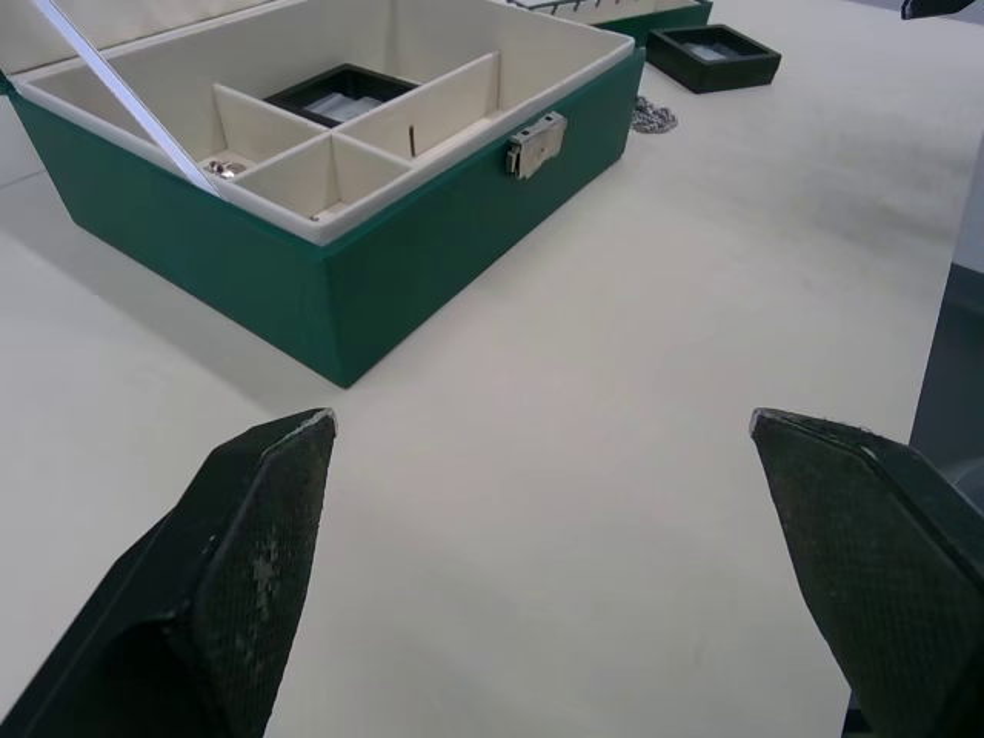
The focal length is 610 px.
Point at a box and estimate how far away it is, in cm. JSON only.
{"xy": [709, 57], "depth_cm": 44.7}
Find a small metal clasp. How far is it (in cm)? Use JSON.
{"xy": [538, 142], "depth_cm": 24.3}
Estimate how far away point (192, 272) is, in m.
0.229
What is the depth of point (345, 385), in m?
0.217
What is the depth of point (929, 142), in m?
0.397
